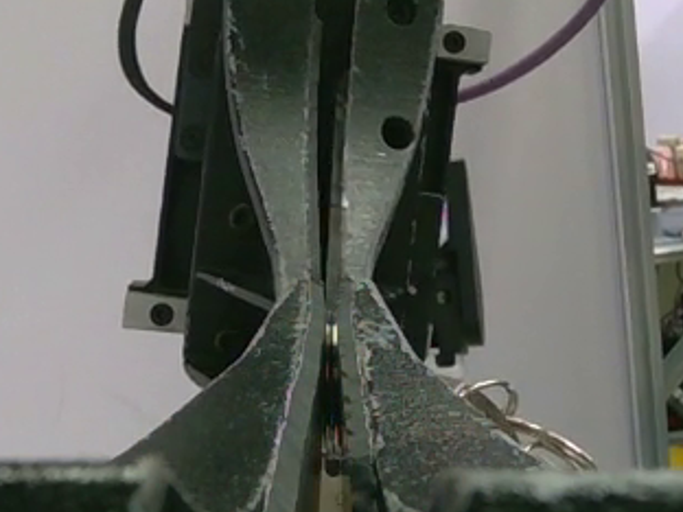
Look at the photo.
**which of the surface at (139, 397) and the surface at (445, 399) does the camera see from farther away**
surface at (139, 397)

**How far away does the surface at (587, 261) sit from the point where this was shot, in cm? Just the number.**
86.1

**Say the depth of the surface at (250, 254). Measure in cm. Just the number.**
23.6

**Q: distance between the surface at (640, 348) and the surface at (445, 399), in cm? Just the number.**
83.1

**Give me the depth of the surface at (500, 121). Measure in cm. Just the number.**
82.7

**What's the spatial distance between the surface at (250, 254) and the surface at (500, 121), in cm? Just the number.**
62.4

